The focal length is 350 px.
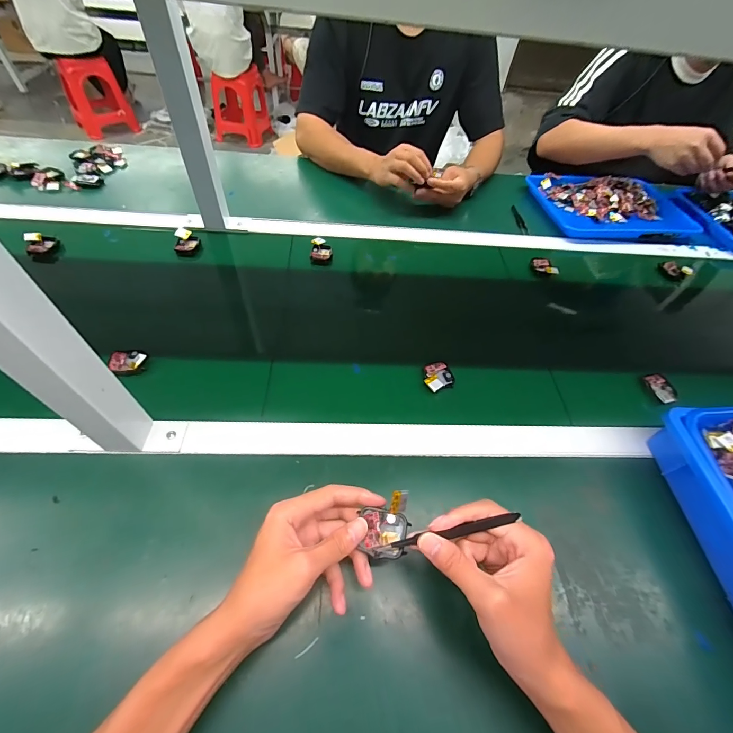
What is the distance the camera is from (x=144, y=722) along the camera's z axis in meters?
0.225

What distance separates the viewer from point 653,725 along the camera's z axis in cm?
29.2

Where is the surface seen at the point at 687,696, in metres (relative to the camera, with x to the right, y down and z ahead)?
(0.283, 0.291, 0.306)

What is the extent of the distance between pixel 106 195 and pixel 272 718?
90.9 cm

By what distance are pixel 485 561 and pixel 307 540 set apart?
0.511 ft

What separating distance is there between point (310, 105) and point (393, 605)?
0.993 meters

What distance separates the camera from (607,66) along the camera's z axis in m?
0.795

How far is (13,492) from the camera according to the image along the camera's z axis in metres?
0.351

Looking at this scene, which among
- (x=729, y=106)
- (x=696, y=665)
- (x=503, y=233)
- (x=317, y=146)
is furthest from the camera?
(x=729, y=106)

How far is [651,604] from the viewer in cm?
34.7

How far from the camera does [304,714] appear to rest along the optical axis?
0.919ft

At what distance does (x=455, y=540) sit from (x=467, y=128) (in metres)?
0.995

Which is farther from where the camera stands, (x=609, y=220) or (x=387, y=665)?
(x=609, y=220)

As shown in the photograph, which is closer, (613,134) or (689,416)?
(689,416)

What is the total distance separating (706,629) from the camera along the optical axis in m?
0.341

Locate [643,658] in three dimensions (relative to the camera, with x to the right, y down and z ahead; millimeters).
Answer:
(254, 267, 318)

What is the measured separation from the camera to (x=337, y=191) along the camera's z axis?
823mm

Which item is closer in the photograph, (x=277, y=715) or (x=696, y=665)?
(x=277, y=715)

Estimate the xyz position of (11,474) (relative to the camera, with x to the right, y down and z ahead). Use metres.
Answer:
(-0.369, 0.112, 0.361)

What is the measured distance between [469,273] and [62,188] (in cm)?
84.1

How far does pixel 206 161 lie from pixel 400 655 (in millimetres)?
699

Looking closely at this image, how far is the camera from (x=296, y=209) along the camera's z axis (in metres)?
0.789

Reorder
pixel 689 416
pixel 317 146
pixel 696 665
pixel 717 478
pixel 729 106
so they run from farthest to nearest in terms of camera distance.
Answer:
1. pixel 729 106
2. pixel 317 146
3. pixel 689 416
4. pixel 717 478
5. pixel 696 665
